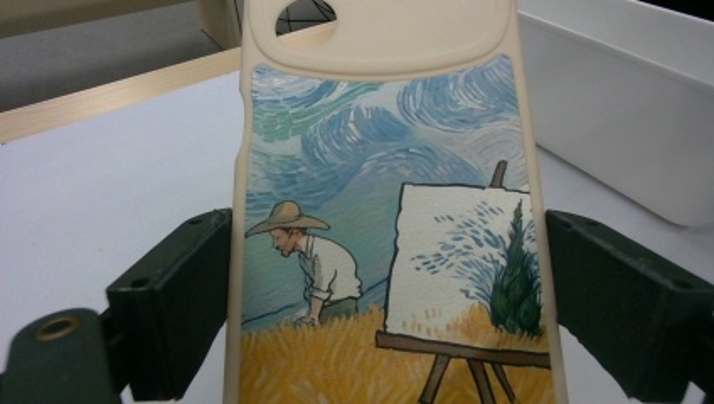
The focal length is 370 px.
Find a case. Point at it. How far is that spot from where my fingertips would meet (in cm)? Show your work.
Where the fingertips would meet: at (390, 223), depth ≈ 11.2 cm
Case: at (388, 209), depth ≈ 8.2 cm
Forward = object depth - fingertip depth = 8.2 - 11.2 = -3.0 cm
Right of the fingertips ≈ -0.3 cm
Down from the fingertips ≈ -0.5 cm
Total distance = sqrt(forward^2 + right^2 + down^2) = sqrt((-3.0)^2 + (-0.3)^2 + (-0.5)^2) = 3.1 cm
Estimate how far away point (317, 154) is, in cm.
8.4
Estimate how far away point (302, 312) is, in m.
0.076
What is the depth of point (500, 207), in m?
0.082
